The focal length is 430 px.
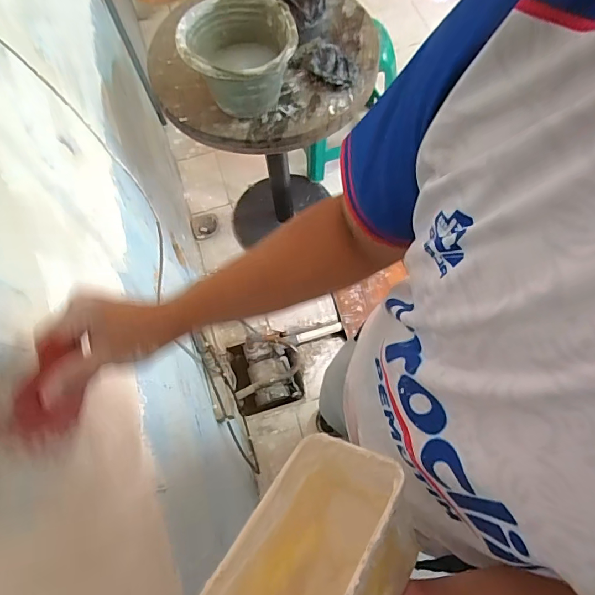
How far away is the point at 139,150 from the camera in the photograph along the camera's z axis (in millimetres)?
1648

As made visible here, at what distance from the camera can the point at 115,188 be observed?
91.1cm

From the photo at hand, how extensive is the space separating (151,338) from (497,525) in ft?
1.098

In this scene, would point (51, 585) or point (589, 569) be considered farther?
point (51, 585)

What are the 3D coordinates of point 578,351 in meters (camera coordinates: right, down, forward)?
(0.129, 0.025, 0.195)

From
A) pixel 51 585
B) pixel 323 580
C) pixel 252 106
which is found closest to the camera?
pixel 51 585

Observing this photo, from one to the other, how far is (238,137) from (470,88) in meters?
0.900

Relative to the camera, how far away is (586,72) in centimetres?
18.9

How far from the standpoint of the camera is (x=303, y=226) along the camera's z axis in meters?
0.455

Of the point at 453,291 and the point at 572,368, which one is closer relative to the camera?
the point at 572,368

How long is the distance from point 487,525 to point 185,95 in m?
1.111

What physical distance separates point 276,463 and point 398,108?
52.18 inches

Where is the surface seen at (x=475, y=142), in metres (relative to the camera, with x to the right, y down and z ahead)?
(0.092, -0.080, 0.226)

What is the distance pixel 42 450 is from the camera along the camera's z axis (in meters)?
0.390

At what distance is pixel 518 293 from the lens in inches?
8.44

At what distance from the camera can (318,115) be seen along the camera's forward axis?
3.479ft

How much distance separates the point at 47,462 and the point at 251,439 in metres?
1.128

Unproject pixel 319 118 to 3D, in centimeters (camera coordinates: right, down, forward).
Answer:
(5.3, -42.6, 105.8)

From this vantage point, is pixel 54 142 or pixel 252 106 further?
pixel 252 106

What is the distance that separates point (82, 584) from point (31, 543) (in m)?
0.089

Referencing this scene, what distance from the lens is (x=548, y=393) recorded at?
211 millimetres

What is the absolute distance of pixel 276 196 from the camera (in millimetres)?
1822

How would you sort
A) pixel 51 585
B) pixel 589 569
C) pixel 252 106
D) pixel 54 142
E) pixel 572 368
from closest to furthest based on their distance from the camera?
pixel 572 368 → pixel 589 569 → pixel 51 585 → pixel 54 142 → pixel 252 106
